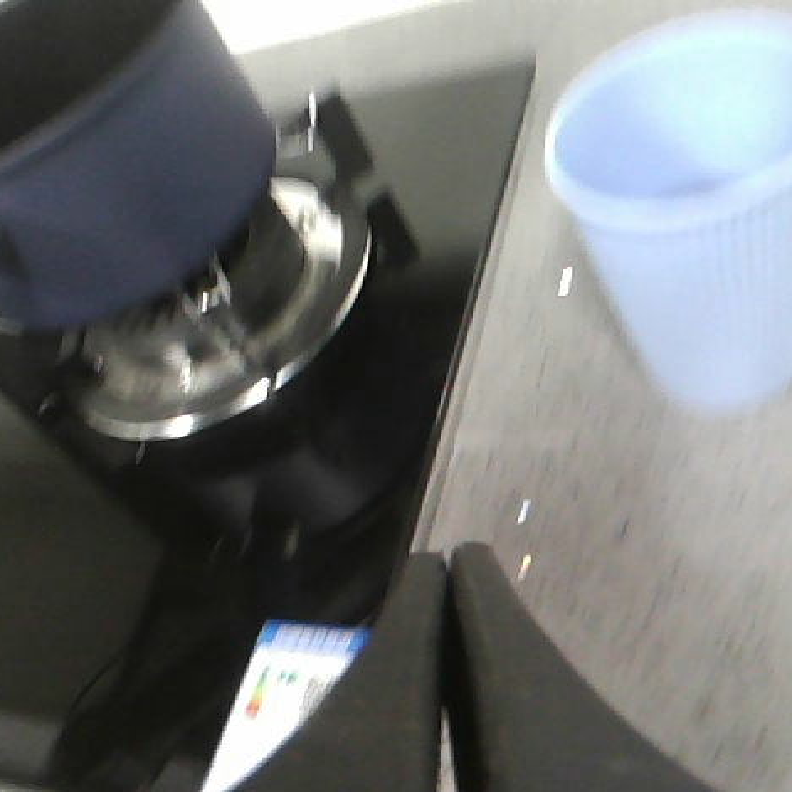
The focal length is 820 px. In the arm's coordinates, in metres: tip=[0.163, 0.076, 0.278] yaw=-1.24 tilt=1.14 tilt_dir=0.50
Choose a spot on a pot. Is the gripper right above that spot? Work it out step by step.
Pot: pixel (78, 152)
Going straight down, the gripper lands: below the image
Offset right in the image ≈ -0.139 m
Offset up in the image ≈ 0.210 m
Image right, in the arm's axes = (cos(yaw), sin(yaw)) = (cos(-1.24), sin(-1.24)) = (0.325, -0.946)
Image up, in the arm's axes = (-sin(yaw), cos(yaw)) = (0.946, 0.325)
Move = offset right × image right + offset up × image up = -0.139 × (0.325, -0.946) + 0.210 × (0.946, 0.325) = (0.153, 0.200) m
New position = tip + move = (0.163, 0.076) + (0.153, 0.200) = (0.316, 0.276) m
Distance to move = √(0.153² + 0.200²) = 0.252 m
Lined up (within 0.02 m)? 0.252 ≥ 0.02, so no
